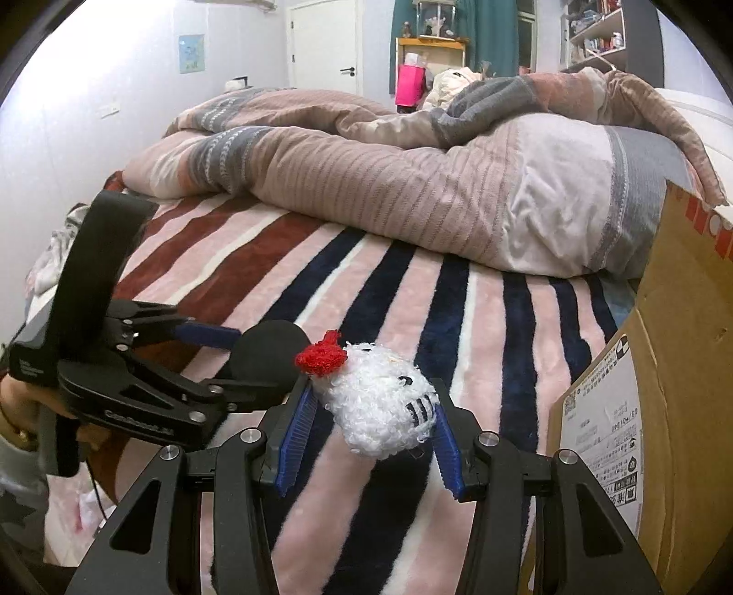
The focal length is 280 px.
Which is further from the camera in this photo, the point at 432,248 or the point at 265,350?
the point at 432,248

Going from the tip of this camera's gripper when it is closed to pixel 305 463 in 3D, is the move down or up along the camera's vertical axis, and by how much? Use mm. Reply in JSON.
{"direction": "down", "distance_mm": 58}

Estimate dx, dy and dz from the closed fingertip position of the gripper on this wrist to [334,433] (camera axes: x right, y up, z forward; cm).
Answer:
(-2.1, -4.2, 4.2)

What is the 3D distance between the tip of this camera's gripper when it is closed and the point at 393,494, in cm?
7.3

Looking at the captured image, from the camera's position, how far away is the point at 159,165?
440 mm

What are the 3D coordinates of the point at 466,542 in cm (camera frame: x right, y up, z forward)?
(5.8, -13.2, 11.5)

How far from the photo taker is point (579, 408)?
12.8 centimetres

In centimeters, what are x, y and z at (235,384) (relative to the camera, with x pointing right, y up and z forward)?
(-7.3, -4.0, 14.3)

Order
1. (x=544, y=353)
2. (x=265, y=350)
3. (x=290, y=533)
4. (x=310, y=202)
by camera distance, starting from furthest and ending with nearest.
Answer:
(x=310, y=202), (x=544, y=353), (x=265, y=350), (x=290, y=533)

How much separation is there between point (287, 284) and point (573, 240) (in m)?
0.323

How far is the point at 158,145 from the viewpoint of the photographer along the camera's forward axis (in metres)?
0.502

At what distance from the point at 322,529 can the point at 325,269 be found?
9.59 inches

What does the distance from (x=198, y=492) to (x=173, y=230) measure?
0.460 meters

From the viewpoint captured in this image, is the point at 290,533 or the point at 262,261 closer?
the point at 290,533

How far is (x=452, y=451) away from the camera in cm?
7.3

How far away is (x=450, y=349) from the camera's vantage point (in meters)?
0.222

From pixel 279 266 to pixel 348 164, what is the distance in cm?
14.8

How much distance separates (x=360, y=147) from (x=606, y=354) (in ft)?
1.139

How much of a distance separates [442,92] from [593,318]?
69.65 inches

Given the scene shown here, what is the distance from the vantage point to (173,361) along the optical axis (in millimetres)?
201

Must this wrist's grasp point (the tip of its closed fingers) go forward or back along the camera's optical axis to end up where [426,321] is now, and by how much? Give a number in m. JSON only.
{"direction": "forward", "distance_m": 0.115}

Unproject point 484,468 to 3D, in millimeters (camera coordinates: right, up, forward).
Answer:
(34, -45, 67)

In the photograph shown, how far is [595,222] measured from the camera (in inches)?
8.97

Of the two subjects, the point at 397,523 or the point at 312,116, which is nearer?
the point at 397,523

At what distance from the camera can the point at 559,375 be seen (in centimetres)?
19.5

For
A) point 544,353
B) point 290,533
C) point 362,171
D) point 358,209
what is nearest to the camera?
point 290,533

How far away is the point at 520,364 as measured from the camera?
0.682 feet
